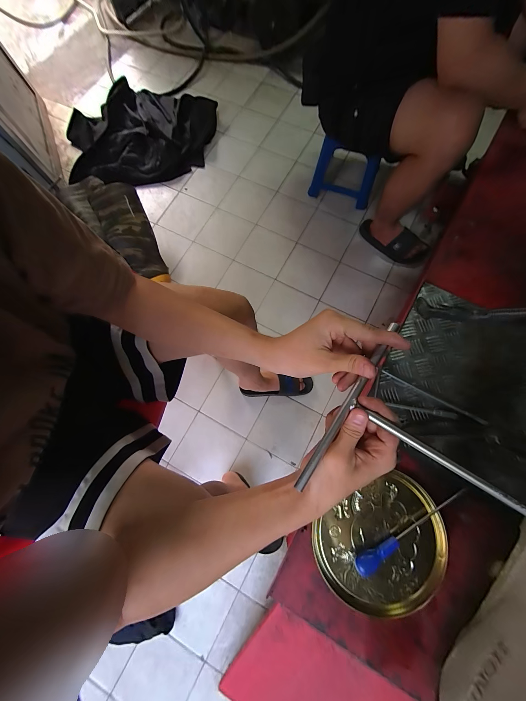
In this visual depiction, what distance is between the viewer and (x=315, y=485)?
24.8 cm

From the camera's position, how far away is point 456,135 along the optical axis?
0.58 metres

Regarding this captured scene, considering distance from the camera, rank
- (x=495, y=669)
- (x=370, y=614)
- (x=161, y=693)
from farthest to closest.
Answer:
(x=161, y=693)
(x=370, y=614)
(x=495, y=669)

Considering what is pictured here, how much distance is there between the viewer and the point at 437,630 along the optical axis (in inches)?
18.03

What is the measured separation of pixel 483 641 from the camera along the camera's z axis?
25.7 centimetres

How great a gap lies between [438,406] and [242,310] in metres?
0.49

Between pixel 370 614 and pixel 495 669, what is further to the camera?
pixel 370 614

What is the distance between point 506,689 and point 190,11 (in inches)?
106.11

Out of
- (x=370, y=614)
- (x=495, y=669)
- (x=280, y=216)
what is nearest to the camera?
(x=495, y=669)

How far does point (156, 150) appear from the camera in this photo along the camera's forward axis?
3.788 ft

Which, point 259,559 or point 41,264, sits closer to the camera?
point 41,264

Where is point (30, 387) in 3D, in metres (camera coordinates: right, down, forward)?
(-0.251, 0.040, 0.265)

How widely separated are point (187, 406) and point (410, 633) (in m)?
0.78

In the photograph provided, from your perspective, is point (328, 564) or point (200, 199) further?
point (200, 199)

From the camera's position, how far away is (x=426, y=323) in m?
0.60

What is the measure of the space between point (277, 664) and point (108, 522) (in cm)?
73.8

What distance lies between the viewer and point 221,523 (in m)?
0.27

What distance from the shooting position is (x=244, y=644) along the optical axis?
2.270ft

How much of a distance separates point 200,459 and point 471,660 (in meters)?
0.71

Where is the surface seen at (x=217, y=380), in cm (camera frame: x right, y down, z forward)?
(-17.0, 11.2, 90.8)

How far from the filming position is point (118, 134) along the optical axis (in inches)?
46.13

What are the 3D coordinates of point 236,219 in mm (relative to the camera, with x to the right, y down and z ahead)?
(-115, -576, 1090)

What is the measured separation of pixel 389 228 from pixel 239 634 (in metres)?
1.43
